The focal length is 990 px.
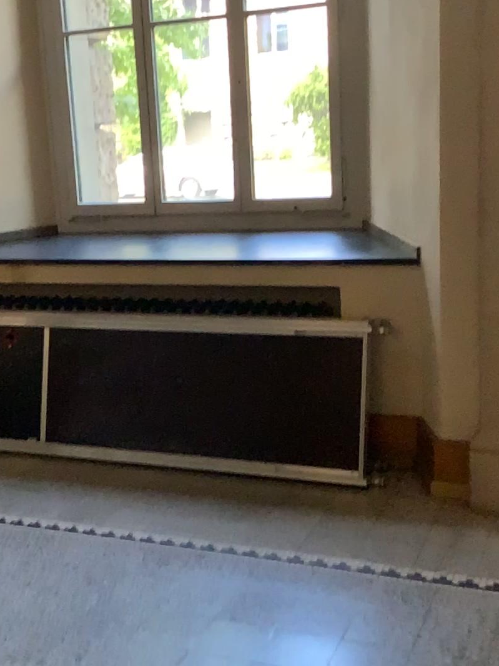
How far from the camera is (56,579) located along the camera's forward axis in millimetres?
3363

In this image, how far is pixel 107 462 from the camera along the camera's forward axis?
14.7 ft

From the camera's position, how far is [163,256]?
4.59 m

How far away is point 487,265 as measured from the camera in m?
3.66

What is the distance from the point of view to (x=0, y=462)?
4.58 m

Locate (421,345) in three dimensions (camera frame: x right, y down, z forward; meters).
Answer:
(0.70, 0.05, 4.13)

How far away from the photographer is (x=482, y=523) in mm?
3697

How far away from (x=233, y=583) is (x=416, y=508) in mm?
910

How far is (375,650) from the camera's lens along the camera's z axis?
285 cm

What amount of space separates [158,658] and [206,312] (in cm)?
199

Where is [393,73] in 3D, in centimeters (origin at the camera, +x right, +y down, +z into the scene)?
(58, -104, 401)

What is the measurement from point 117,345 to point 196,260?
20.8 inches

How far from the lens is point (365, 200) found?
173 inches

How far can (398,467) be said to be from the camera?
4.23 metres

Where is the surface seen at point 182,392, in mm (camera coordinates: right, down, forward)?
(-297, 262, 4383)
